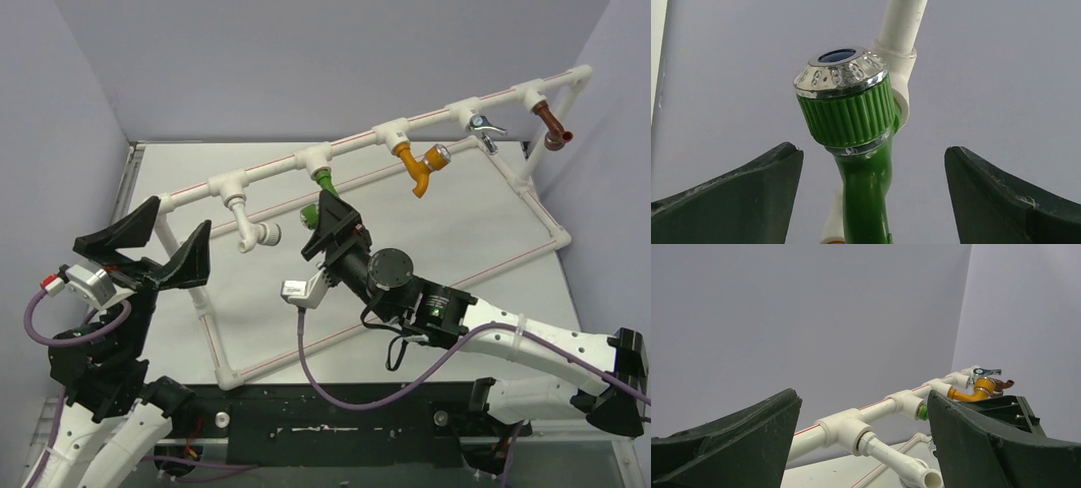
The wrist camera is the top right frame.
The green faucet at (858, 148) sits 12.6 centimetres from the camera.
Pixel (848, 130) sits 12.0 centimetres from the camera.
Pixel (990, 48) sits 61.5 centimetres from the camera.
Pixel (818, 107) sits 11.6 centimetres from the camera.
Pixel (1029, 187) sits 8.6 centimetres from the camera.
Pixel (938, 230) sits 70.9 centimetres from the camera.
